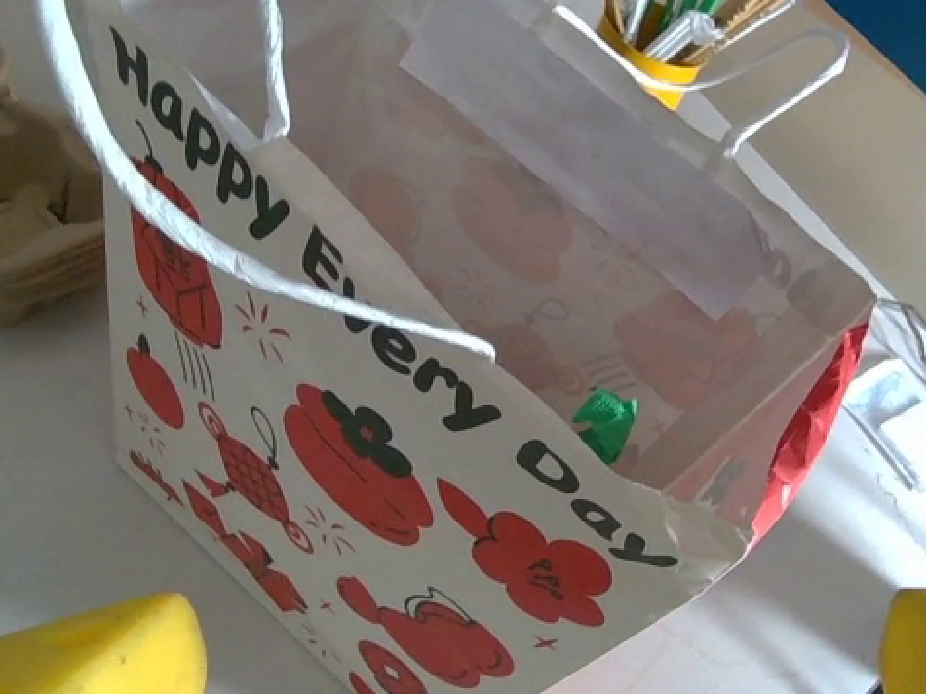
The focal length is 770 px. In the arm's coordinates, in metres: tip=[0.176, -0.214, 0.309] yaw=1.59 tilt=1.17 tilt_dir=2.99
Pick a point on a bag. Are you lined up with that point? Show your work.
Bag: at (463, 172)
Spot straight below the gripper: below the picture
Error right in the picture ≈ 0.009 m
Error up in the picture ≈ 0.214 m
Picture right, in the arm's axes = (cos(yaw), sin(yaw)) = (cos(1.59), sin(1.59)) = (-0.019, 1.000)
Picture up, in the arm's axes = (-sin(yaw), cos(yaw)) = (-1.000, -0.019)
Move = error right · picture right + error up · picture up = 0.009 · (-0.019, 1.000) + 0.214 · (-1.000, -0.019) = (-0.214, 0.005) m
Goal = tip + move = (0.176, -0.214) + (-0.214, 0.005) = (-0.038, -0.209) m
Length of the move = √((-0.214)² + 0.005²) = 0.214 m
Lined up (within 0.02 m)? 0.214 ≥ 0.02, so no
